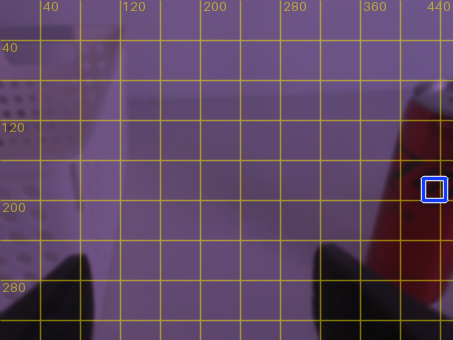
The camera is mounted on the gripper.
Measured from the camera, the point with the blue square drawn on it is 23 cm away.
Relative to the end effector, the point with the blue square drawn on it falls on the right.
